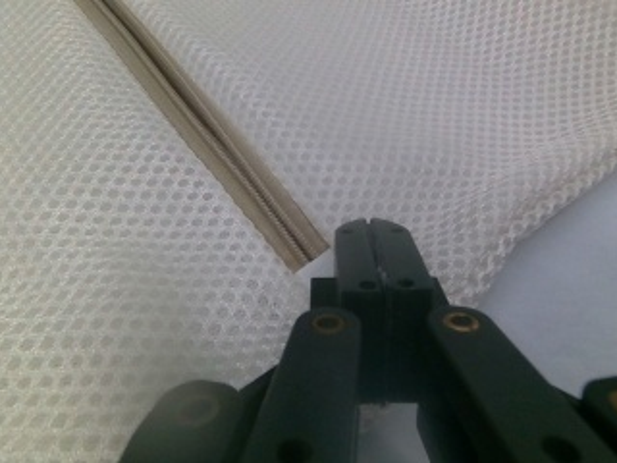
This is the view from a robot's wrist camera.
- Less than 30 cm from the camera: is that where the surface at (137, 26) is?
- Yes.
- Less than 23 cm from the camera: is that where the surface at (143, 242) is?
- Yes.
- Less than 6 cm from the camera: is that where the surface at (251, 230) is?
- No.
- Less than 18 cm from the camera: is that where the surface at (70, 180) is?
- Yes.
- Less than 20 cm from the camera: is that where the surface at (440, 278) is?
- Yes.
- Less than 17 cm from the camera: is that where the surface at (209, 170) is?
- Yes.
